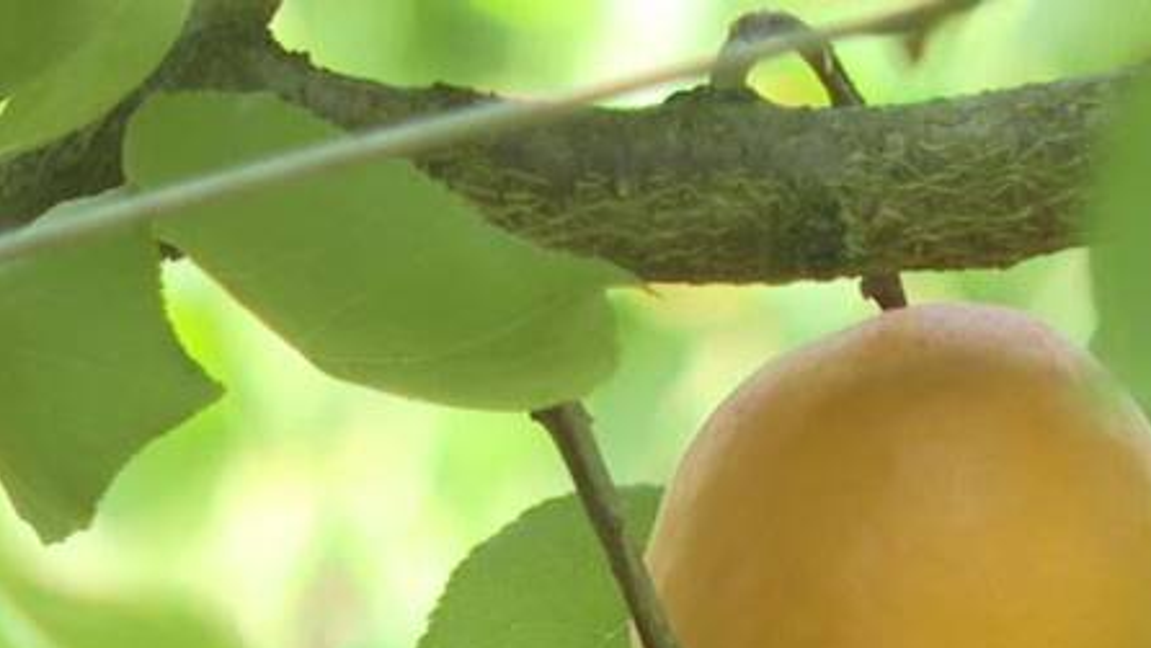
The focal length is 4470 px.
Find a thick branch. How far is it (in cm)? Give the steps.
Position in the image: (767, 174)
Edges: (256, 81), (1077, 189)
Size in the image = sqrt((1077 - 256)^2 + (189 - 81)^2) = 828 px
True size: about 7.5 cm
Distance = focal length * true size / size in the image = 4470 * 7.5 / 828 = 40.5 cm
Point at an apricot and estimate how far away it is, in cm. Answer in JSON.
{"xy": [922, 595], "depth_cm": 37.5}
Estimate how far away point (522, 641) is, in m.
0.428
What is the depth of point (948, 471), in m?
0.374
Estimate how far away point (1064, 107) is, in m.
0.401
